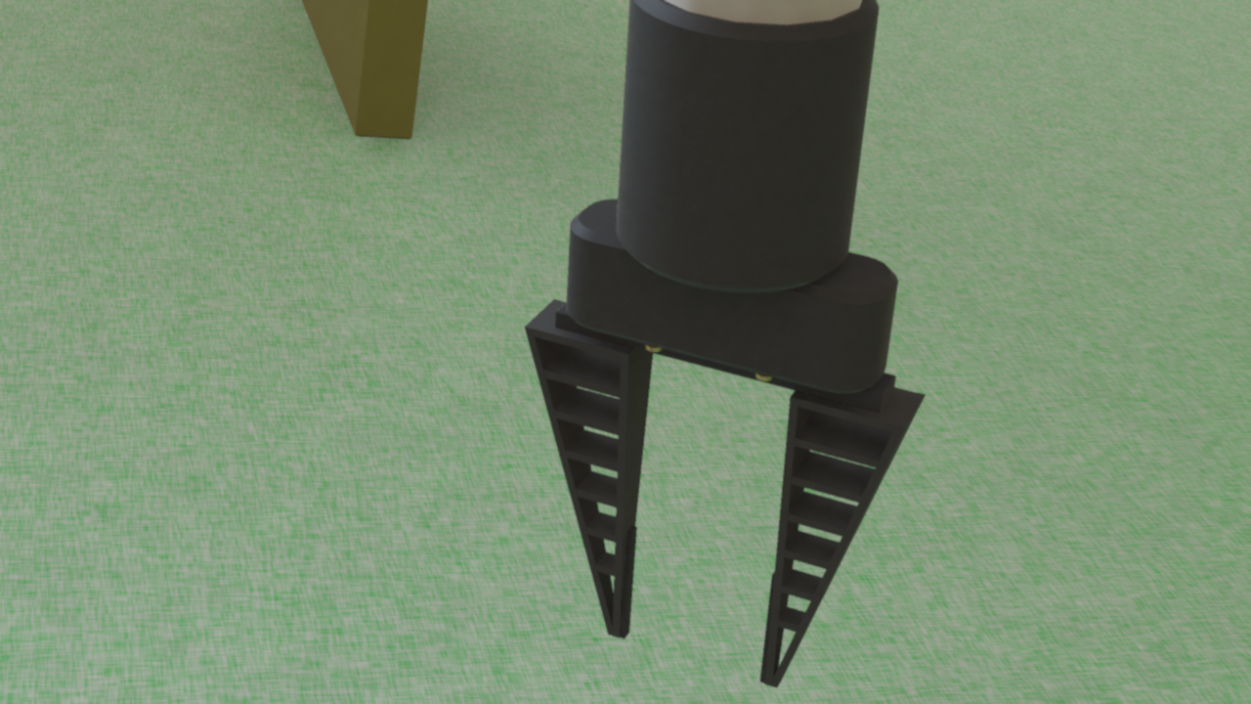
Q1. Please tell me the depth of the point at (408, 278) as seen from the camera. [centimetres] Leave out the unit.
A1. 273.2

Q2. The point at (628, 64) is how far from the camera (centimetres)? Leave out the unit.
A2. 51.3

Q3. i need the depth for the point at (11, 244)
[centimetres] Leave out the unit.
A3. 262.5

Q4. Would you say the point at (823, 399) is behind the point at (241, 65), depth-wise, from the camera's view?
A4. Nope.

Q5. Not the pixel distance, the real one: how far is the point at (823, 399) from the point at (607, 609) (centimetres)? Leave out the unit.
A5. 11.7

